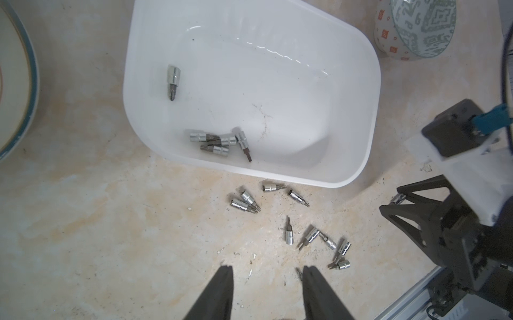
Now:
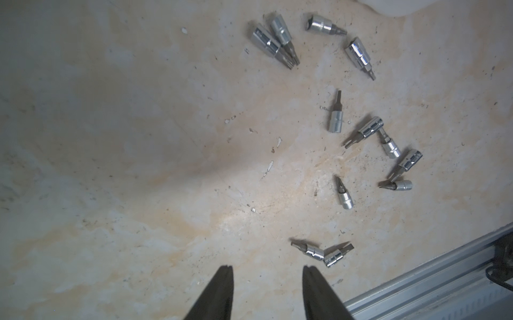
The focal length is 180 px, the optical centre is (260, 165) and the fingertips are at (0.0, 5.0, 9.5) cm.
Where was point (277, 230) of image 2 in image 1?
[261, 316]
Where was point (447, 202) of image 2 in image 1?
[381, 266]
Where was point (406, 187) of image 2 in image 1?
[346, 266]
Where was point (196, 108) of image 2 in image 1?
[198, 249]
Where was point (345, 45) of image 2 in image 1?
[287, 192]
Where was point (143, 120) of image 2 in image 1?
[164, 265]
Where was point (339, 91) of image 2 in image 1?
[288, 217]
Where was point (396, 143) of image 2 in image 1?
[332, 238]
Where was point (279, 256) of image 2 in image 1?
out of view
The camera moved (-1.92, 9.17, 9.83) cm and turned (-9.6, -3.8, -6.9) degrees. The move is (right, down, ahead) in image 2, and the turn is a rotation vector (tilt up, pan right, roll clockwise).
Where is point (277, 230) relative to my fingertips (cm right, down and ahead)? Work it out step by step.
Match in image 1: (261, 316)
Lens distortion: small, but non-square pixels can throw off triangulation
Depth by eye ≈ 18.1 cm
Right of the camera ≈ 1.7 cm
Down from the camera ≈ 6.1 cm
From the fingertips = (right, down, depth) - fingertips = (1.7, 6.1, 18.1) - (0.0, 5.0, 9.5) = (1.7, 1.1, 8.6) cm
Between the fingers? no
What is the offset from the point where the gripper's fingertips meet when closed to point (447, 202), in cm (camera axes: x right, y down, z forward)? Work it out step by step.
Match in image 1: (381, 266)
Lens distortion: small
Corrected for the turn = (381, 266) rotated by (9.6, 3.8, 6.9) degrees = (377, 246)
Disparity in x = 377 - 447 = -70 px
Pixels from centre = 377 - 260 = 117 px
Depth = (focal length × move right - pixels from centre × move ahead) / disparity = (180 × (-1.92) - 117 × 9.83) / (-70) = (-345.6 - 1150.11) / (-70) = -1495.71 / (-70) = 21.4 cm
Right of the camera ≈ 22.4 cm
Down from the camera ≈ 4.0 cm
From the fingertips = (right, down, depth) - fingertips = (22.4, 4.0, 21.4) - (0.0, 5.0, 9.5) = (22.4, -1.0, 11.9) cm
Between the fingers? no
